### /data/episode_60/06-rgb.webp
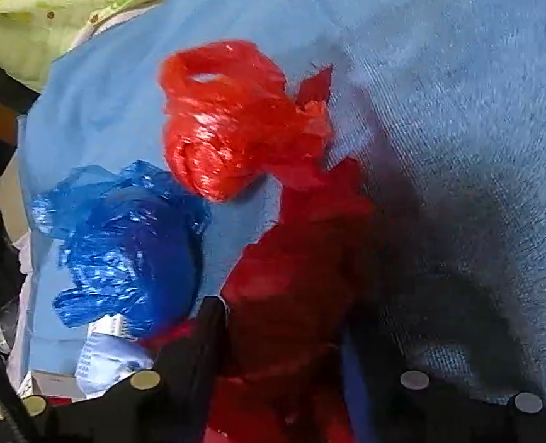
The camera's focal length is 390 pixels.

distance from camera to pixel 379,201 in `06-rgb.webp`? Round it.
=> 13 centimetres
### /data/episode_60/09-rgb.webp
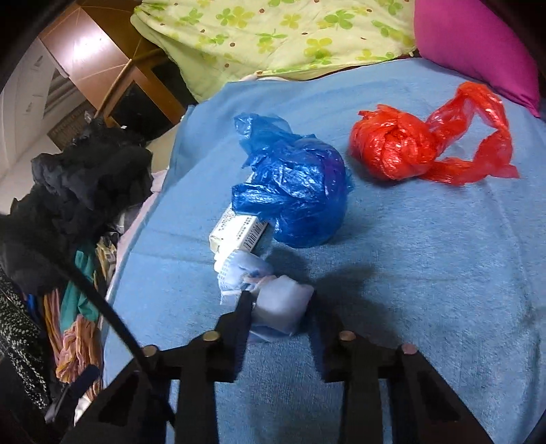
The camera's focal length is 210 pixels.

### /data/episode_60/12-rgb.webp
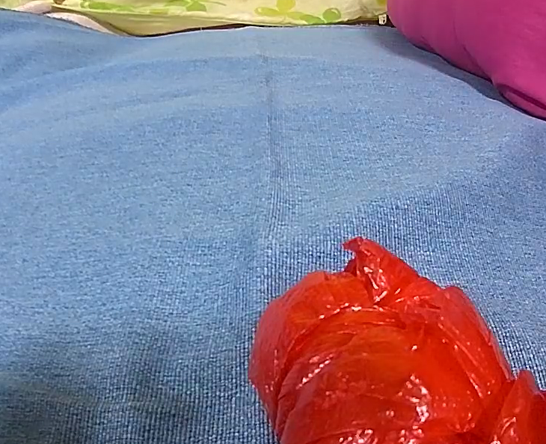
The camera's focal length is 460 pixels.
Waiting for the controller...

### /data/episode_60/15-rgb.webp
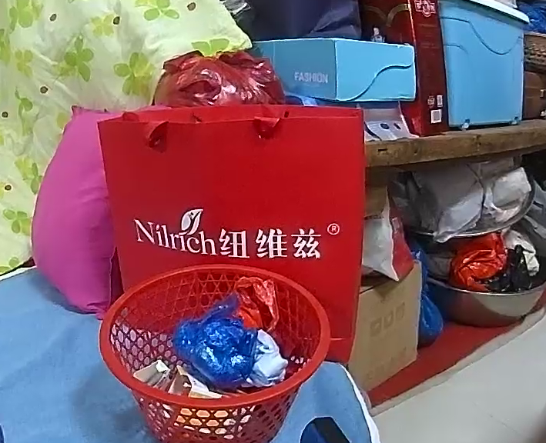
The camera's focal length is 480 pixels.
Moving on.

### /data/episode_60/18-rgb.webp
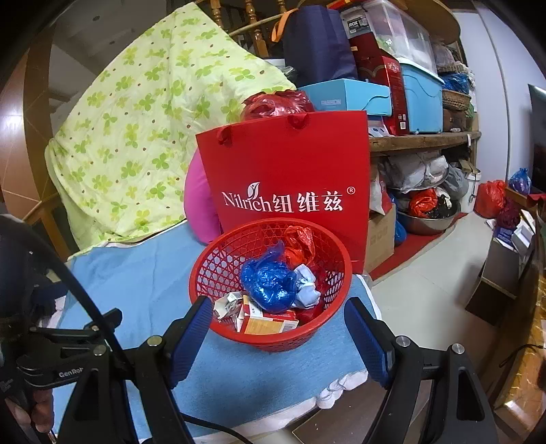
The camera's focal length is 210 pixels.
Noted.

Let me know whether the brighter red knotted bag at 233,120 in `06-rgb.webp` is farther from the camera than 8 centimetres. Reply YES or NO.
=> YES
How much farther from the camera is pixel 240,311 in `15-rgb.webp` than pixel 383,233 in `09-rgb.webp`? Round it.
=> 41 centimetres
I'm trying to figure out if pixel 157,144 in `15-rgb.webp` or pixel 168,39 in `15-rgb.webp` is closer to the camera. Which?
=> pixel 157,144 in `15-rgb.webp`
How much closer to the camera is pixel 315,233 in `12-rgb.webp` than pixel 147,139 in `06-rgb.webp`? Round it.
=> 15 centimetres
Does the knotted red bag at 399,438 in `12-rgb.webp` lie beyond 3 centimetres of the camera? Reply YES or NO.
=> YES
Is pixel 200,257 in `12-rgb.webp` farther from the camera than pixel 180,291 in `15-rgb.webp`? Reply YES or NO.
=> NO
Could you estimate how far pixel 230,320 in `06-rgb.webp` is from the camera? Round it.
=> 11 centimetres
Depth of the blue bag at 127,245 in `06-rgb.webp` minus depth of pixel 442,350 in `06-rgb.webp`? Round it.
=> 6 centimetres
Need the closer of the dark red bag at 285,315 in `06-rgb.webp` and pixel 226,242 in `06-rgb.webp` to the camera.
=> the dark red bag at 285,315 in `06-rgb.webp`
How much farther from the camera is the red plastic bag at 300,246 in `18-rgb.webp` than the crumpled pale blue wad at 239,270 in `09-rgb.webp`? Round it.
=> 24 centimetres
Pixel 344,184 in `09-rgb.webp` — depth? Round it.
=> 12 centimetres
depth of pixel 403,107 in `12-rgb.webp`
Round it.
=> 29 centimetres
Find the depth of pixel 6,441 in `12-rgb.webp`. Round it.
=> 11 centimetres
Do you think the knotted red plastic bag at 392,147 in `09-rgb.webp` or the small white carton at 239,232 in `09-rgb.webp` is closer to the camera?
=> the knotted red plastic bag
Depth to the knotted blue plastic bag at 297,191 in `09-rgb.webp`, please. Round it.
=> 11 centimetres
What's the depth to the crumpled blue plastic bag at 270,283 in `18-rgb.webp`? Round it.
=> 27 centimetres
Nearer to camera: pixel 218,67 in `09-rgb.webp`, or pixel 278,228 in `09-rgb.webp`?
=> pixel 278,228 in `09-rgb.webp`
